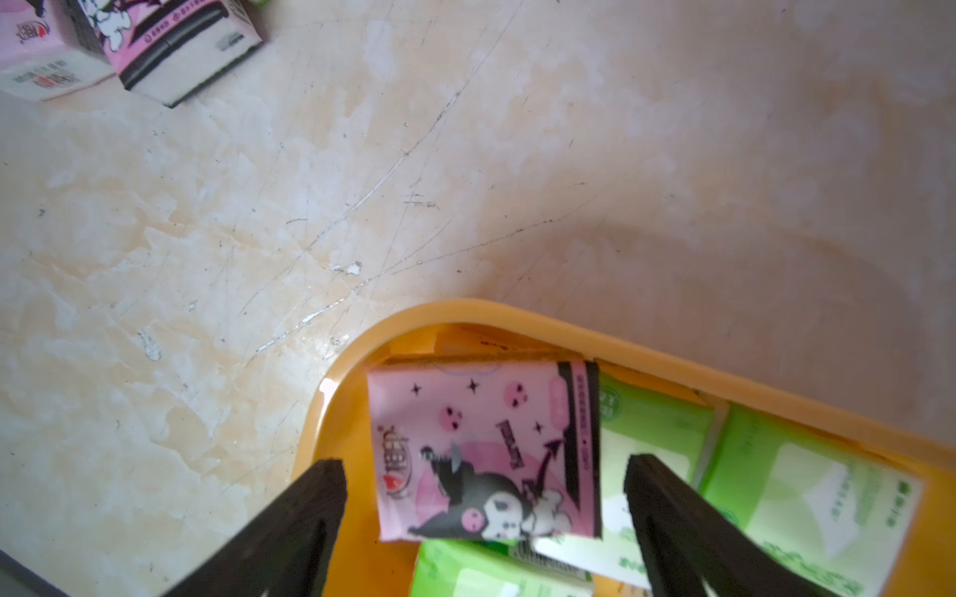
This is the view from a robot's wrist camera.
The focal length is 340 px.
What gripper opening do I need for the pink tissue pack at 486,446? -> 68 mm.
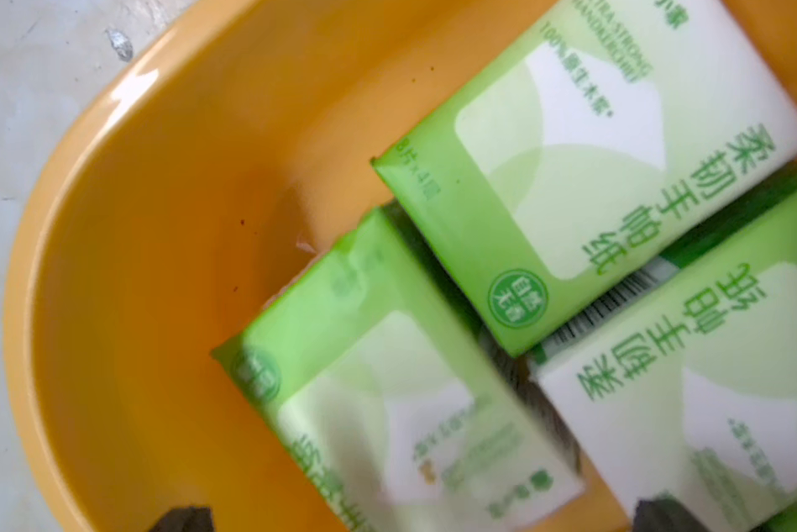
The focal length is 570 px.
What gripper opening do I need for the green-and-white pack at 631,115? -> 48 mm.
